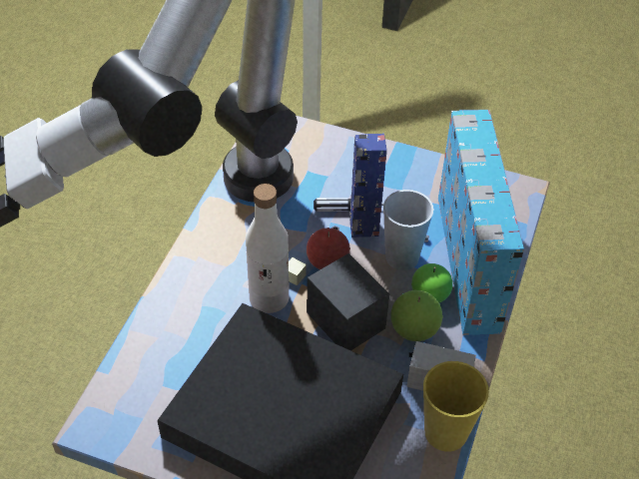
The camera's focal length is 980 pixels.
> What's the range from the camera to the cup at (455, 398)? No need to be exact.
Somewhere near 1.3 meters.
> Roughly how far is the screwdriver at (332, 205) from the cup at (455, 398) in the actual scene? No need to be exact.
I'd say 0.4 meters.
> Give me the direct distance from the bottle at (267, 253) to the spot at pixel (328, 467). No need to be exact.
Around 0.3 meters.
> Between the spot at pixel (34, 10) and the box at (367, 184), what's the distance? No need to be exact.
Approximately 2.3 meters.
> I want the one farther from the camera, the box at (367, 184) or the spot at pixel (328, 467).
The box at (367, 184) is the more distant one.
